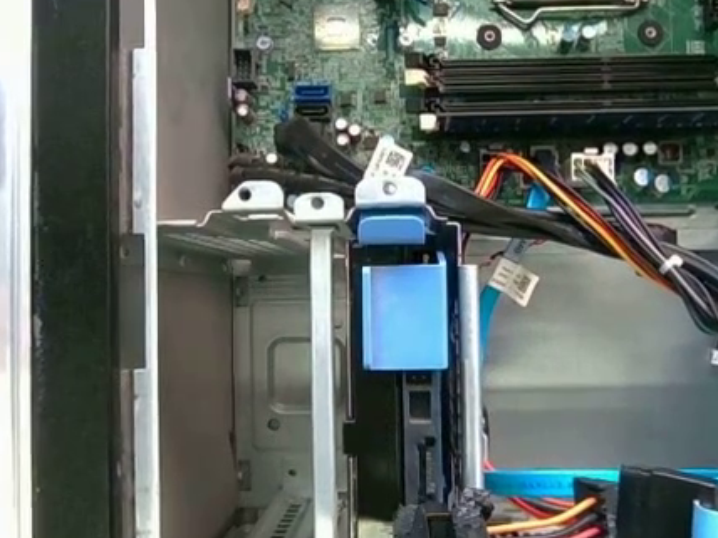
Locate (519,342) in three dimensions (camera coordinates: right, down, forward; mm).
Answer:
(78, 36, 318)

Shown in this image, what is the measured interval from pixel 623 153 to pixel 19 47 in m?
0.30

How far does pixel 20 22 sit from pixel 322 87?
0.533 ft

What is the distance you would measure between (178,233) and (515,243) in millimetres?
135

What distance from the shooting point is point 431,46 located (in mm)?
309

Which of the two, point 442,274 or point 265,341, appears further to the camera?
point 265,341

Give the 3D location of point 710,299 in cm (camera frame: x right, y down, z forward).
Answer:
(12.9, 1.1, 23.5)

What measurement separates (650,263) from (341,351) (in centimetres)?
13.7

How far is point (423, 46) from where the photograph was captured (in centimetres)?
30.9

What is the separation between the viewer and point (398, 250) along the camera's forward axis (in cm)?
16.7

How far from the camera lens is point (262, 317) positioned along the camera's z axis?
0.32 metres

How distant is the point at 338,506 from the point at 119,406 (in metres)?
0.06

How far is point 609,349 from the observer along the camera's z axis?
314mm

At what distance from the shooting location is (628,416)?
12.27 inches

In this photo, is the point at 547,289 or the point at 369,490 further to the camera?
the point at 547,289

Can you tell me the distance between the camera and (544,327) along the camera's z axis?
0.32m

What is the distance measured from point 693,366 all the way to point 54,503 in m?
0.28

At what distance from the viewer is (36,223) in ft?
0.51

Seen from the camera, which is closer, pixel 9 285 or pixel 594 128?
pixel 594 128

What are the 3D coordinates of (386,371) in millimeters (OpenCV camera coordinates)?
(7, 26, 168)

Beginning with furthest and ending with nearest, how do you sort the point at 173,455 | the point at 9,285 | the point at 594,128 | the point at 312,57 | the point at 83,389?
the point at 9,285 → the point at 312,57 → the point at 594,128 → the point at 173,455 → the point at 83,389

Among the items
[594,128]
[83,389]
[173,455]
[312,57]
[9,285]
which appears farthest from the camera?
[9,285]

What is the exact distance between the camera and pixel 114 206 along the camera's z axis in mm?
156
